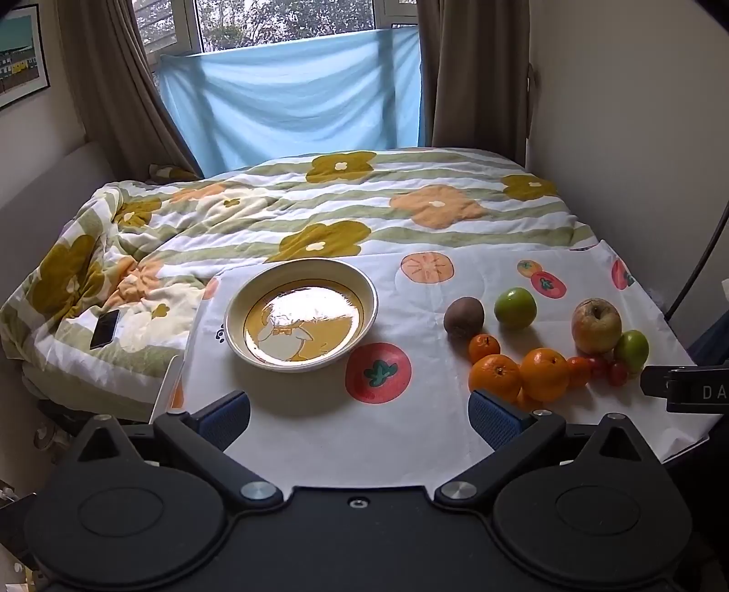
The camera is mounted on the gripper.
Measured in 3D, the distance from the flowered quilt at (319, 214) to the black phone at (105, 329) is 0.72 meters.
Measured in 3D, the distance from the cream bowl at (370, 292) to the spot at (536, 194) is 0.91 meters.
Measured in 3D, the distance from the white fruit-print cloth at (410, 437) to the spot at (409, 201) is 0.85 meters.
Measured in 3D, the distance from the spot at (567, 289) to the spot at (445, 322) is 0.23 meters.
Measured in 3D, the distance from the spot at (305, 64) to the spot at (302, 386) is 1.57 meters.
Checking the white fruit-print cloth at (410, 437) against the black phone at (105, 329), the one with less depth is the white fruit-print cloth.
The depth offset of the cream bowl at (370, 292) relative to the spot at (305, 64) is -0.84 meters.
